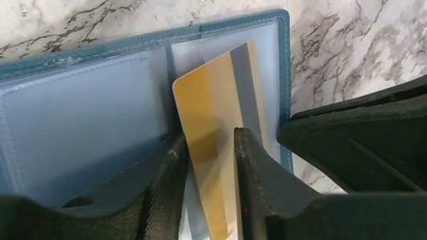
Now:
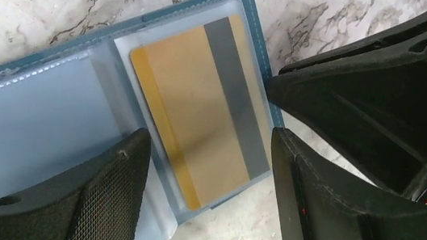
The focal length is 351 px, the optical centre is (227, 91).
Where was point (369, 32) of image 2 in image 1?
[370, 49]
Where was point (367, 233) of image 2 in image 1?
on the gripper
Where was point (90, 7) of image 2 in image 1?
out of view
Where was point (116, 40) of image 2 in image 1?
moved
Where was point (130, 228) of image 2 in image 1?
on the gripper
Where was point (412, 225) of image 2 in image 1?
on the gripper
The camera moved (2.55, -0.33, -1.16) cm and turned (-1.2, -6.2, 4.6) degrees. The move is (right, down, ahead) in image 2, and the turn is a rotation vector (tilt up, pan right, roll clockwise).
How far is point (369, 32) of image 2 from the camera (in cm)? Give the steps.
In image 1: (370, 49)
Lens distortion: small
With the camera's turn undone = (370, 49) rotated by (1.2, 6.2, -4.6) degrees = (413, 26)
Disparity in x = 413 - 369 = 44 px
Pixels from centre = 413 - 227 = 186 px
Depth = (focal length * move right - pixels from centre * move ahead) / disparity = (351 * 2.55 - 186 * (-1.16)) / 44 = (895.05 - (-215.76)) / 44 = 1110.81 / 44 = 25.2 cm
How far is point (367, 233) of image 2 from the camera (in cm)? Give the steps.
In image 1: it moves with the camera, so can't triangulate
Estimated depth ~ 5.2 cm
